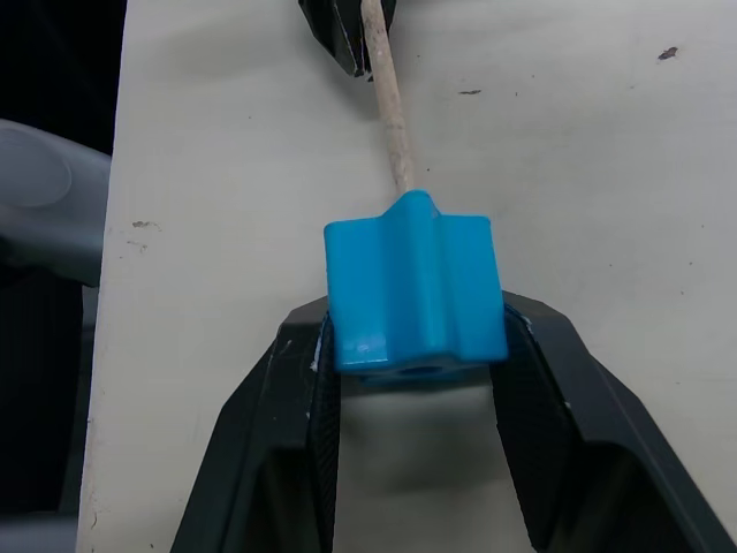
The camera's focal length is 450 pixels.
1. Estimate how far from the lens the spot at pixel <522, 240> is.
4.3 inches
2. Under 6.5 inches from the camera, the spot at pixel <285, 106>?
Yes
3. Where along the depth axis is the spot at pixel <711, 354>, counting from the camera?
3.8 inches
4. I need to know: is the spot at pixel <172, 290> over 5.8 inches from the camera?
No
5. Is the spot at pixel <577, 111> located more distant from the camera compared to the spot at pixel <417, 533>?
Yes
6. Tell me how far into the scene the spot at pixel <192, 54> sits, measured from the camera.
5.6 inches
